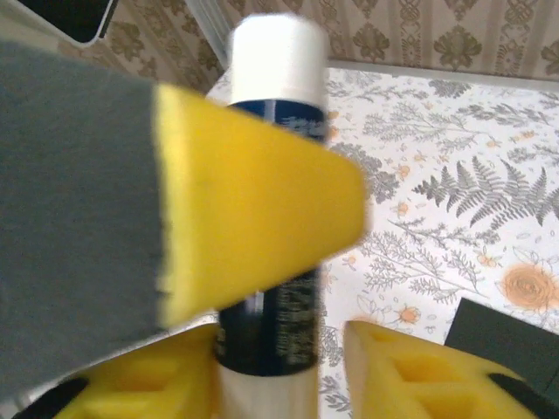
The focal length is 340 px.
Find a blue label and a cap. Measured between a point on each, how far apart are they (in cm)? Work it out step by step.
Blue label: pixel (268, 333), depth ≈ 6.8 cm
Cap: pixel (278, 50), depth ≈ 7.0 cm
Gap in the image plane ≈ 5.8 cm
Depth gap = 7.0 - 6.8 = 0.2 cm
Distance = sqrt(gap in the image plane^2 + depth gap^2) = sqrt(5.8^2 + 0.2^2) = 5.8 cm
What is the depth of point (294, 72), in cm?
7.0
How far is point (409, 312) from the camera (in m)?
0.365
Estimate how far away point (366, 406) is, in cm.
7.5
